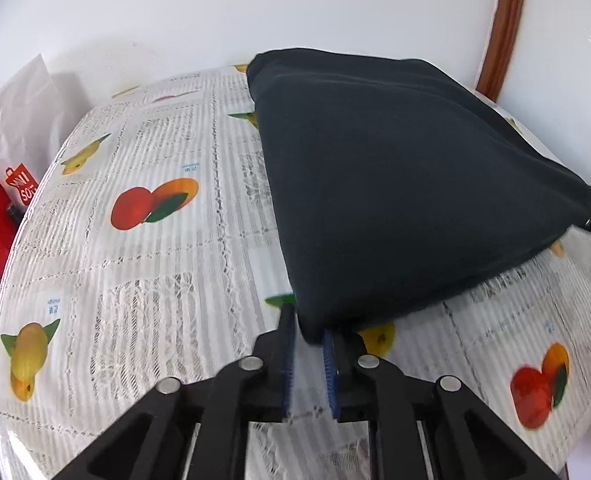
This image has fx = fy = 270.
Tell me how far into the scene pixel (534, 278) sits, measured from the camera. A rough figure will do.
Approximately 16 centimetres.
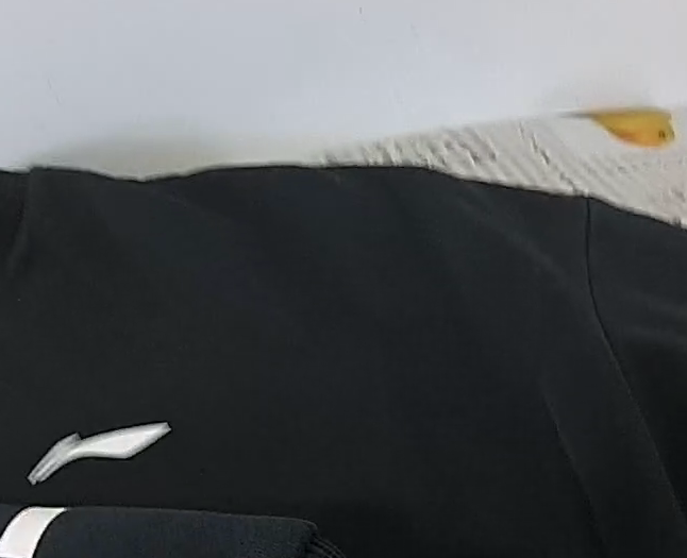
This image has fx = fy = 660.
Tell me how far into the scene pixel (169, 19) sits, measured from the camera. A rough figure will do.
Approximately 27 centimetres.
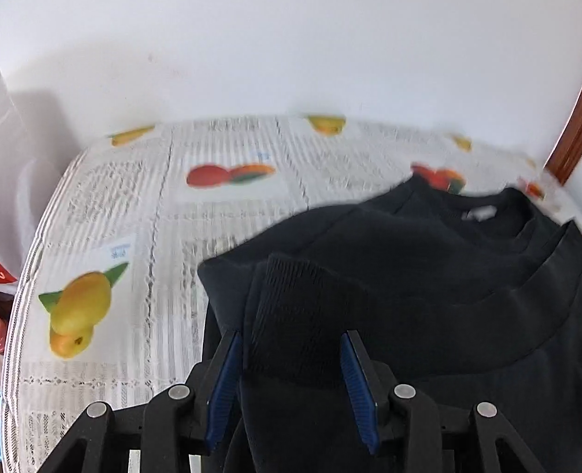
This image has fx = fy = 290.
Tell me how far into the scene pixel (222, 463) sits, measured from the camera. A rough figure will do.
Approximately 10 centimetres.
